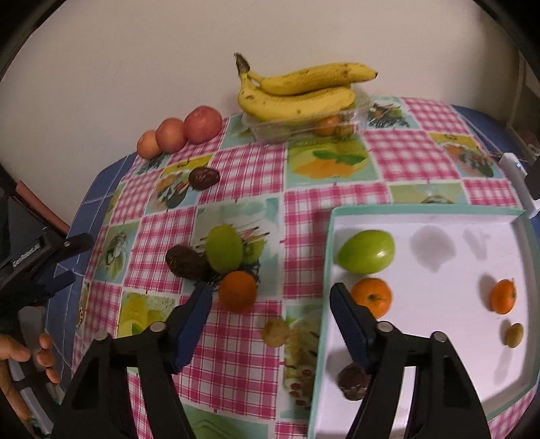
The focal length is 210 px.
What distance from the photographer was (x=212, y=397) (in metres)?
0.151

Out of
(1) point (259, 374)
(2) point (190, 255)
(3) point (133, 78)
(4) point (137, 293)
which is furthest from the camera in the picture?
(3) point (133, 78)

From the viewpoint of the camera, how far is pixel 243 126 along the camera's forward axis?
35.5cm

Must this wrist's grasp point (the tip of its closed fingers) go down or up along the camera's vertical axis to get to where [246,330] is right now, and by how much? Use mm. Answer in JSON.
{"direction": "down", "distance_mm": 57}

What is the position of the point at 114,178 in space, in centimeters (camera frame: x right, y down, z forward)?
(-43.7, -15.2, 45.2)

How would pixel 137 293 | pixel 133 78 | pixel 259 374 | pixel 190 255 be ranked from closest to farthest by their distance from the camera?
pixel 259 374 < pixel 190 255 < pixel 137 293 < pixel 133 78

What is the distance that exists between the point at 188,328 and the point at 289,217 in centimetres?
16.9

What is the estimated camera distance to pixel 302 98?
0.242 m

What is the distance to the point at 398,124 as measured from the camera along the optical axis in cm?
25.9

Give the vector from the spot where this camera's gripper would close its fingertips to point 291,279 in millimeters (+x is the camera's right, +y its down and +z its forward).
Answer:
(20, 9, 65)

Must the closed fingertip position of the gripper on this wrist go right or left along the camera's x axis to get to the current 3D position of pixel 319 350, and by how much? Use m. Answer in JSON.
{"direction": "right", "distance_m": 0.036}

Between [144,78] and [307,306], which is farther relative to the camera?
[144,78]

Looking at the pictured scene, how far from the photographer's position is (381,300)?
0.133m

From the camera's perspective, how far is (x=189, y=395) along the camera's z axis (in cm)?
15.6

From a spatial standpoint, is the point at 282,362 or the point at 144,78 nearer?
the point at 282,362

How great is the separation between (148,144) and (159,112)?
0.096m

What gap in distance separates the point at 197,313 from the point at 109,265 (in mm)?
319

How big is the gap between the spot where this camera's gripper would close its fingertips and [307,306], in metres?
0.067

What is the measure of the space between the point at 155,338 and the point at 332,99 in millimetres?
299

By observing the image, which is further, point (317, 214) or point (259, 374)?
point (317, 214)

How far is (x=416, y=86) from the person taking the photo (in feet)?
0.858

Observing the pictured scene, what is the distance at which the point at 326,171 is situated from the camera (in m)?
0.238

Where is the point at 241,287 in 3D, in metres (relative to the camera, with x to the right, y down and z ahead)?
(-0.024, 0.047, 0.172)

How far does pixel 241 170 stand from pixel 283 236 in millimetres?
123

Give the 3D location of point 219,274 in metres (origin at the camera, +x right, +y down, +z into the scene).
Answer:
(-0.054, 0.046, 0.218)

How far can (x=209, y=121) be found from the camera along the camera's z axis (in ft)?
1.082

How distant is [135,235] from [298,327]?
28.6cm
